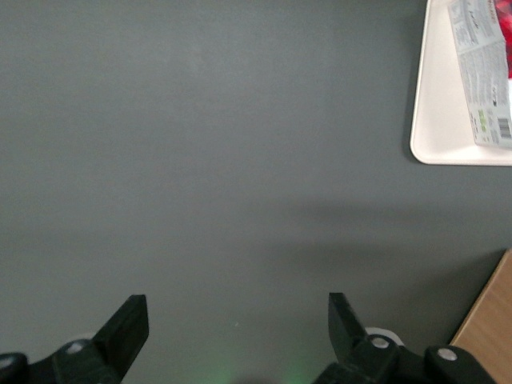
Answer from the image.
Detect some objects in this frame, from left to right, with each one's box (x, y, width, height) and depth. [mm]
white plastic tray: [410, 0, 102, 166], 494 mm
brown wooden box: [451, 250, 61, 134], 508 mm

